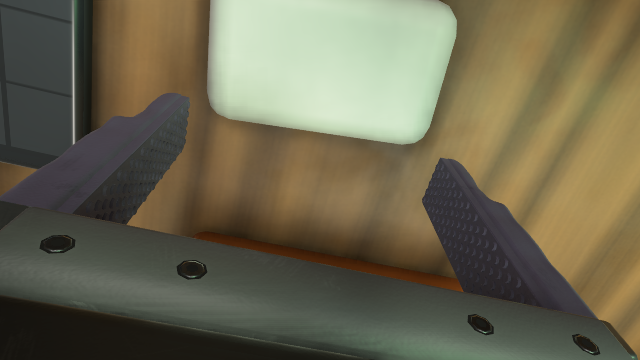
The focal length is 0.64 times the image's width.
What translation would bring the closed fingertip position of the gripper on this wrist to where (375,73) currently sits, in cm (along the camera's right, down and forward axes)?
(2.6, -3.3, -1.0)

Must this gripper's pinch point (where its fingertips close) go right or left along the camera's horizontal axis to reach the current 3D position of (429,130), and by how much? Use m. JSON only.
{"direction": "right", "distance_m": 0.059}

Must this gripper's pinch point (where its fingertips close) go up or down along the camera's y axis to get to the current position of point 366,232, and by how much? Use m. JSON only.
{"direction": "down", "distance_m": 0.043}

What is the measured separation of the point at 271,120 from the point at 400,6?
7.2cm

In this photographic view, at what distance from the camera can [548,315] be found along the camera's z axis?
8.1cm

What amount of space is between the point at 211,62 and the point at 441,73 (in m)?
0.10

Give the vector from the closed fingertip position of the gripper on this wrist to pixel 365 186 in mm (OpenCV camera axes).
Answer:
(28, 16, 42)

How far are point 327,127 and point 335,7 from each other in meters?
0.05

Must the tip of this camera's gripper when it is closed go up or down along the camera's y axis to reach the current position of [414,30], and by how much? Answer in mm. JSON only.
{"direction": "up", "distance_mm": 48}

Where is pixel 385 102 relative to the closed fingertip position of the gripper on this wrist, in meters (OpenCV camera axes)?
(0.032, -0.021, -0.005)

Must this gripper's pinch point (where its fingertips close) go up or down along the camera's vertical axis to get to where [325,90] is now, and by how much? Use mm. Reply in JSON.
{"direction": "up", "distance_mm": 26}

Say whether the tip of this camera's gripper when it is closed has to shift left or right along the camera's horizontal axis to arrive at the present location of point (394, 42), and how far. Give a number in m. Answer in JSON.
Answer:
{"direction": "right", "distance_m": 0.033}

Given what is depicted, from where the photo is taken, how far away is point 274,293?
67 millimetres

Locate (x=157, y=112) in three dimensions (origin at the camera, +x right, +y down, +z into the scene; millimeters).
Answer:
(-58, -24, 149)

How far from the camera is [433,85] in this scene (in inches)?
7.05

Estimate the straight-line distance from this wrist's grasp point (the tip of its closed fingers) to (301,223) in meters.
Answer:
0.06

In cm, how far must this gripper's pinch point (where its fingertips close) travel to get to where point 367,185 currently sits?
5.3

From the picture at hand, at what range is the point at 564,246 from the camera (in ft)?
0.81

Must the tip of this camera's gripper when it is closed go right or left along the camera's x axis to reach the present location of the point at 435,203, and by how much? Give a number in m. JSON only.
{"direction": "right", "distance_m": 0.053}

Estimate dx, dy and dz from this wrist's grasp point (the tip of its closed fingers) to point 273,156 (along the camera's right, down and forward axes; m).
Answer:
(-0.021, 0.000, 0.033)
